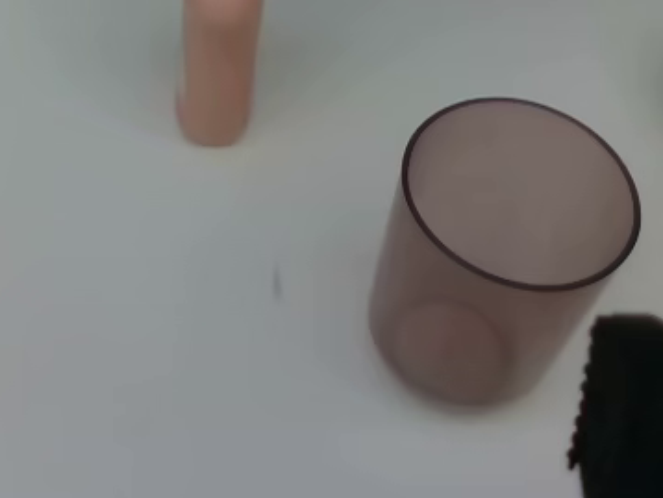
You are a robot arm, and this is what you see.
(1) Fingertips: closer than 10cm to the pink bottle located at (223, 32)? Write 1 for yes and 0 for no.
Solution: 0
